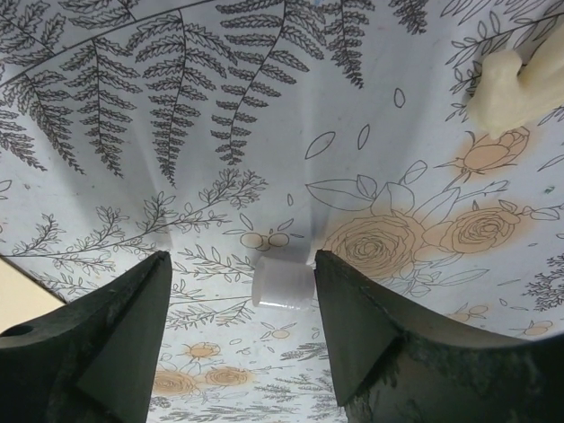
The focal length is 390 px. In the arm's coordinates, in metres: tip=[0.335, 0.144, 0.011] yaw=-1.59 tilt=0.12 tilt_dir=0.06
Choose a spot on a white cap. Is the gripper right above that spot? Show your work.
White cap: at (282, 281)
Where the gripper would land: (242, 244)
Gap right in the picture ≈ 0.016 m
Gap up in the picture ≈ -0.011 m
Picture right, in the arm's axes = (cos(yaw), sin(yaw)) = (cos(-1.59), sin(-1.59)) = (-0.019, -1.000)
Picture up, in the arm's axes = (-sin(yaw), cos(yaw)) = (1.000, -0.019)
Move = gap right × picture right + gap up × picture up = 0.016 × (-0.019, -1.000) + (-0.011) × (1.000, -0.019) = (-0.011, -0.016) m
New position = tip + move = (0.335, 0.144) + (-0.011, -0.016) = (0.324, 0.128) m
Length of the move = √((-0.011)² + (-0.016)²) = 0.019 m
Lined up (within 0.02 m)? 0.019 < 0.02, so yes
